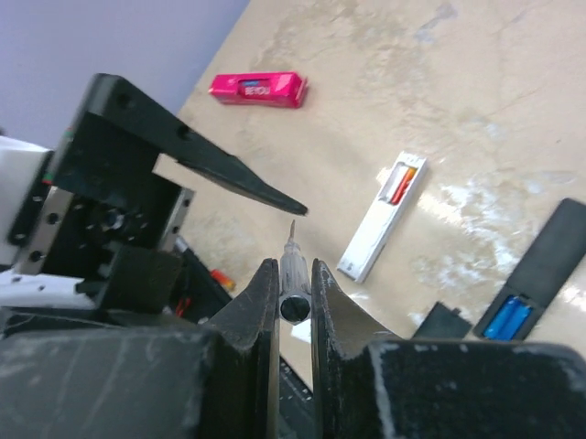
> Range to pixel column 279, row 250?
47.1 centimeters.
> What's the 3D distance pixel column 552, row 33 to pixel column 346, row 259?
31.5 centimeters.
> how about pixel column 222, row 264, is it farther than 100 centimeters from the camera
No.
